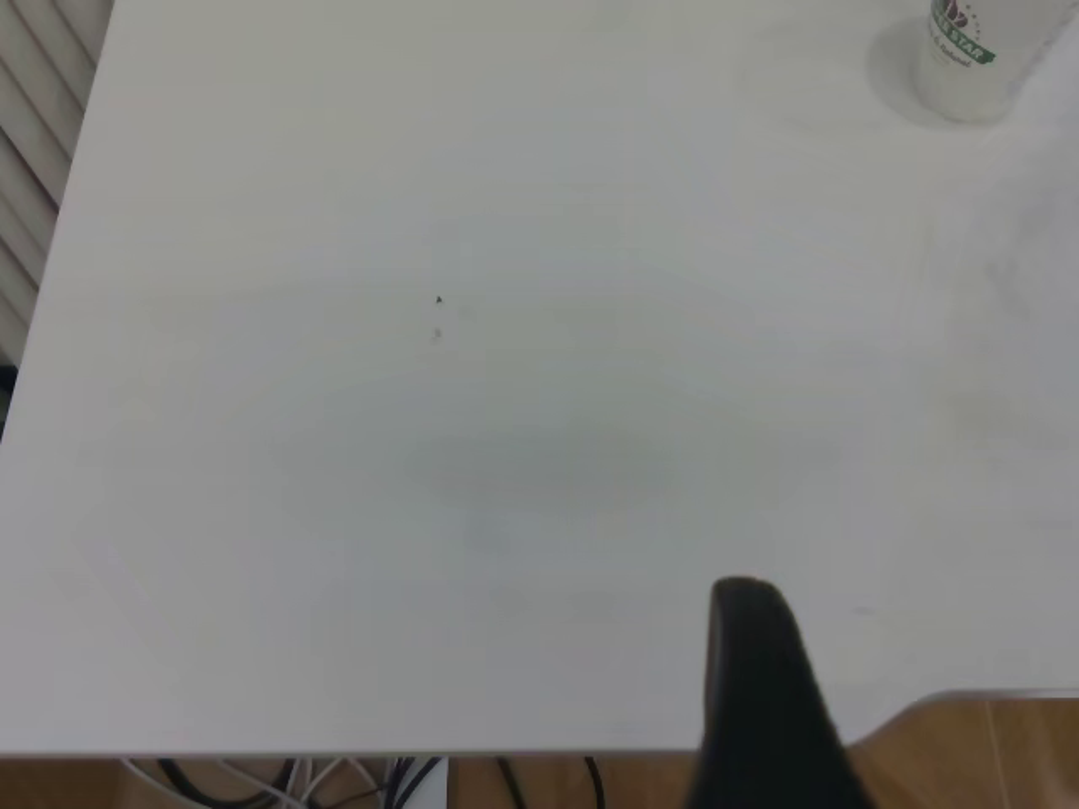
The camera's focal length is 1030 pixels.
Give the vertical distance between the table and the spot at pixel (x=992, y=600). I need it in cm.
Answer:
0.0 centimetres
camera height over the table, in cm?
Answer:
48.7 centimetres
